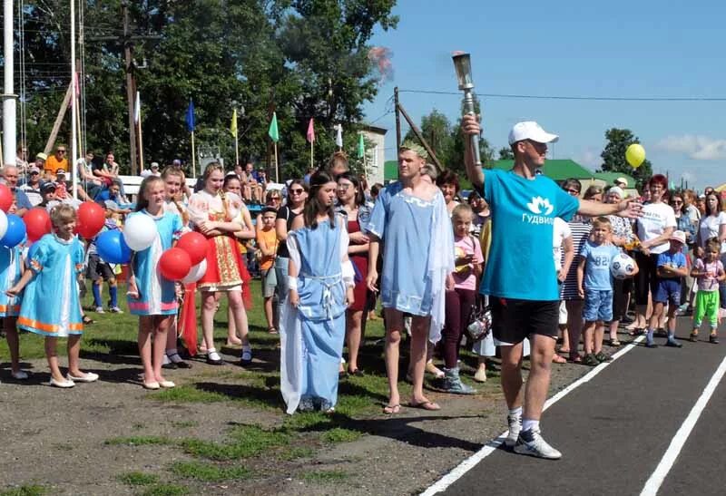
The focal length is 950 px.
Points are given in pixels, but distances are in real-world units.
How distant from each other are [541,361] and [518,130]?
1.58 meters

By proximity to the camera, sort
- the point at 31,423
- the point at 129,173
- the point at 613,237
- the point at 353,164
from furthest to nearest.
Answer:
1. the point at 353,164
2. the point at 129,173
3. the point at 613,237
4. the point at 31,423

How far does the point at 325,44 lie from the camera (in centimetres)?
6328

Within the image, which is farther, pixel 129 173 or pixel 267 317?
pixel 129 173

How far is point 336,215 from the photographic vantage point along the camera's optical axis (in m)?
8.20

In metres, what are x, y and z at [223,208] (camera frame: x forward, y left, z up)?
(10.16, 1.49, 0.43)

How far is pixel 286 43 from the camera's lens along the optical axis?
204 ft

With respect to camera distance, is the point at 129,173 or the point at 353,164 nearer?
the point at 129,173

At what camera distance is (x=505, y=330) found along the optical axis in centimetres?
644

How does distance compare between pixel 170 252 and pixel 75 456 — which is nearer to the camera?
pixel 75 456

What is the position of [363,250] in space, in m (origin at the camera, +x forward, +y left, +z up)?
(9.56, 0.00, -0.03)

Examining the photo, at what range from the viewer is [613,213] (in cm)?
687

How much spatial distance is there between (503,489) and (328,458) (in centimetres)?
129

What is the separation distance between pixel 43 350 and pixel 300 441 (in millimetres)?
5078

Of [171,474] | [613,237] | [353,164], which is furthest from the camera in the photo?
[353,164]

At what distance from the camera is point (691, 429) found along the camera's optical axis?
7363 mm

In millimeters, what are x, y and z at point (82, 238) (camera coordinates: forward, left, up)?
(10422, 3081, 100)

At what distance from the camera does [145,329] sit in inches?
345

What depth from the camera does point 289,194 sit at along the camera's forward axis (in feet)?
29.5

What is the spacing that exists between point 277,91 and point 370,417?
52939mm

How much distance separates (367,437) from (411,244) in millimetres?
1737

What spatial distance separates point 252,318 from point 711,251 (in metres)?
6.92

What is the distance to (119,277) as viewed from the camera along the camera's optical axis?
16.9 metres
